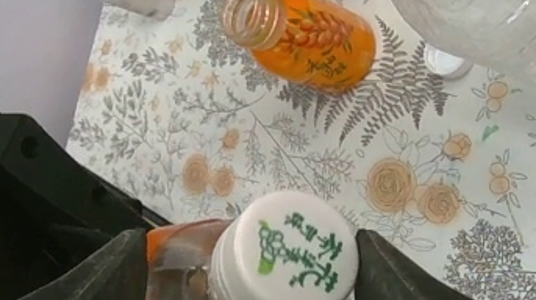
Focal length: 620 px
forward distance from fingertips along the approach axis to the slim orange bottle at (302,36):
0.25 metres.
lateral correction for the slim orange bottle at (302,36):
Right.
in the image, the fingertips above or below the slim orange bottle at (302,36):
Below.
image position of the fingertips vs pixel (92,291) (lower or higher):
Higher.
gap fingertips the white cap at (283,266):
0.02 metres.
